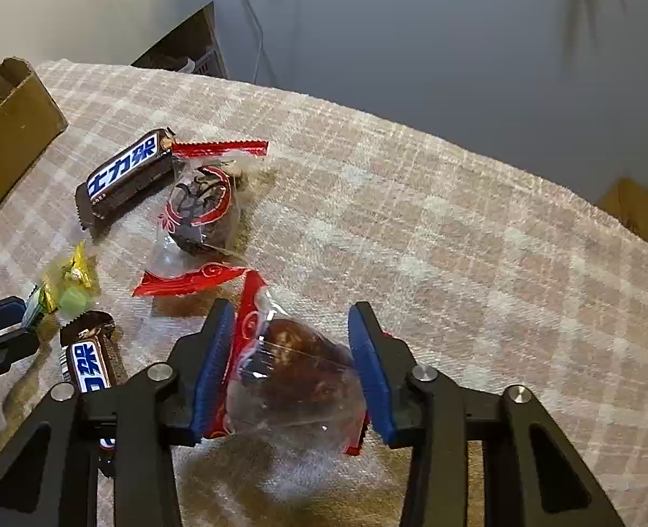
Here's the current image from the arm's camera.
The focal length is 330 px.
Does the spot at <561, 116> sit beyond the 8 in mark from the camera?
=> Yep
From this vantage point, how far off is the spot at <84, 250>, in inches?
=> 6.3 in
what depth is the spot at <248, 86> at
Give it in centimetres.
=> 21.5 cm
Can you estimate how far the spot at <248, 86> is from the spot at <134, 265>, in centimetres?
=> 15.1 cm
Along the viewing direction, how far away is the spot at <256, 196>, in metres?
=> 0.173 m
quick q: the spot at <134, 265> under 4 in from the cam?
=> Nope
